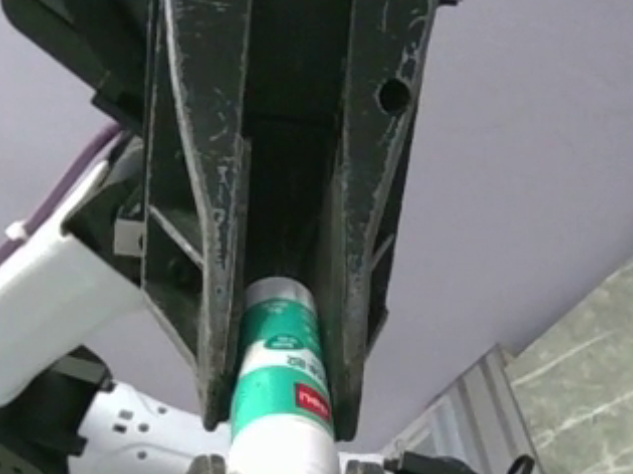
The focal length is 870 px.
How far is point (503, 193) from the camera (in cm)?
75.5
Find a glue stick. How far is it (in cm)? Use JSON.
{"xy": [280, 460], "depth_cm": 13.9}
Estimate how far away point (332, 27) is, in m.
0.20
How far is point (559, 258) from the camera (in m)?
0.79
